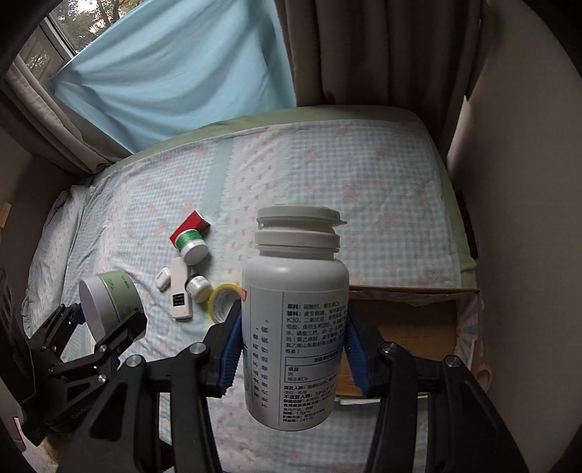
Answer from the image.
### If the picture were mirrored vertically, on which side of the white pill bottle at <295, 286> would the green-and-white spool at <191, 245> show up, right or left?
left

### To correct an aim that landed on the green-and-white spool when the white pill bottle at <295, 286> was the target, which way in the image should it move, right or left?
right

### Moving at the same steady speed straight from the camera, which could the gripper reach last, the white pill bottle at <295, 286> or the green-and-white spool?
the green-and-white spool

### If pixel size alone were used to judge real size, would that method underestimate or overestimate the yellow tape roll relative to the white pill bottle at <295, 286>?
underestimate

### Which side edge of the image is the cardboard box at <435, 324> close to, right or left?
right

